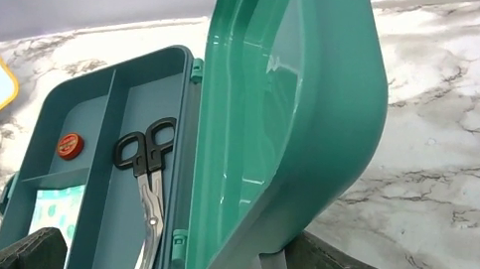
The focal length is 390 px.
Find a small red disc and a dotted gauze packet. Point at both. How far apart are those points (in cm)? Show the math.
Small red disc: pixel (71, 144), depth ~ 34.7 cm
Dotted gauze packet: pixel (58, 207), depth ~ 31.8 cm
Difference in the image plane ~ 5.5 cm
Depth difference = 34.7 - 31.8 = 2.9 cm
Distance = sqrt(difference in the image plane**2 + depth difference**2) = sqrt(5.5**2 + 2.9**2) = 6.2 cm
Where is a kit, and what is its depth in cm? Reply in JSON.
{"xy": [177, 168], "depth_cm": 25.6}
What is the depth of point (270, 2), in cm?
25.3
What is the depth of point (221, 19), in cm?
29.4
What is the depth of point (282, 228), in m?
0.117
